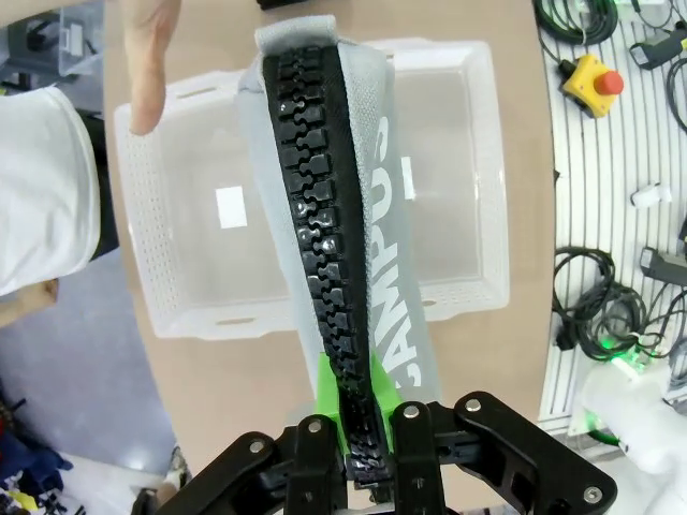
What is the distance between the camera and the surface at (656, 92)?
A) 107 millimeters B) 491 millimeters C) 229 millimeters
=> B
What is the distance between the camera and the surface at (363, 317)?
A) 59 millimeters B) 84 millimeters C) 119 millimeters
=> C
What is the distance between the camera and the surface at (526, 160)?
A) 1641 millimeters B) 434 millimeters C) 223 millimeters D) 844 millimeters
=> B
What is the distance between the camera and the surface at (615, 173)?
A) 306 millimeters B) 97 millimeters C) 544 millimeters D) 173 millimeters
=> C
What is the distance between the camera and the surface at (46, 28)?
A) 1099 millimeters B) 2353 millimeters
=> A
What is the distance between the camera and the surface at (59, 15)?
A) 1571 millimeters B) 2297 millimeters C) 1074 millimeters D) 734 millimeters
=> C
